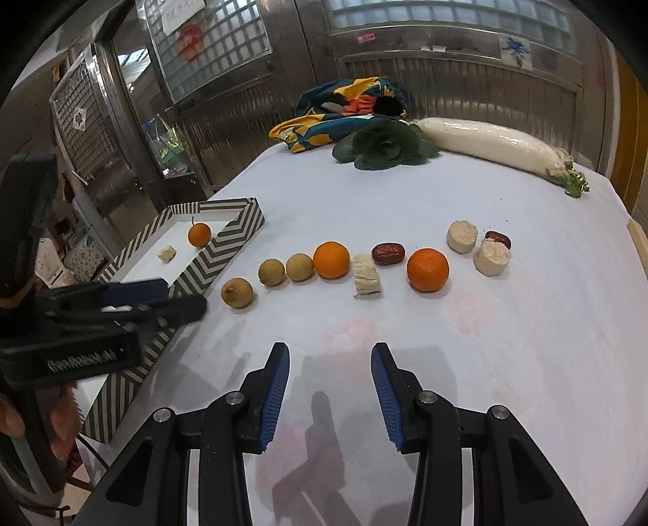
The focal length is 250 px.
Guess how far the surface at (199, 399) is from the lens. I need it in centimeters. About 16.3 cm
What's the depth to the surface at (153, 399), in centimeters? About 16.6 cm
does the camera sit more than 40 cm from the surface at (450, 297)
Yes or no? No
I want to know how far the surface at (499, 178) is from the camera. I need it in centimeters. About 28.3 cm
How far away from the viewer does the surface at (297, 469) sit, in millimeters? About 120 mm
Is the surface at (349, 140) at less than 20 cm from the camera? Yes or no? No
